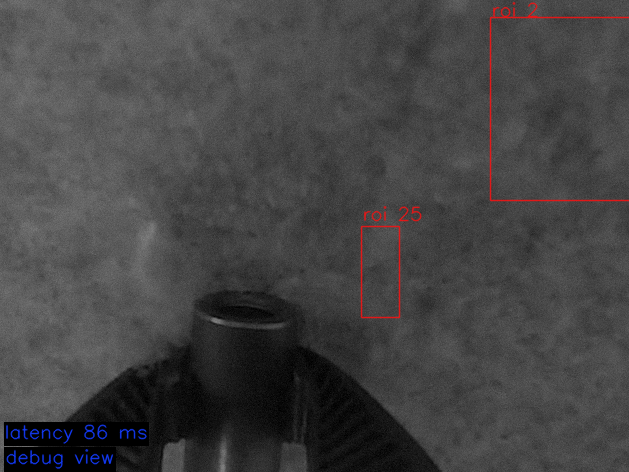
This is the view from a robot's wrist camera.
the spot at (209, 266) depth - 4in
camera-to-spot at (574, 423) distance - 5in
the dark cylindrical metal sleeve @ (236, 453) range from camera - 4in
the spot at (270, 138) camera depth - 4in
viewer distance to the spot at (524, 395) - 5in
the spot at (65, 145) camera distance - 4in
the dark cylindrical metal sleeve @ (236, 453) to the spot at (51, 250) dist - 2in
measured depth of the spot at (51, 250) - 4in
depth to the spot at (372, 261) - 4in
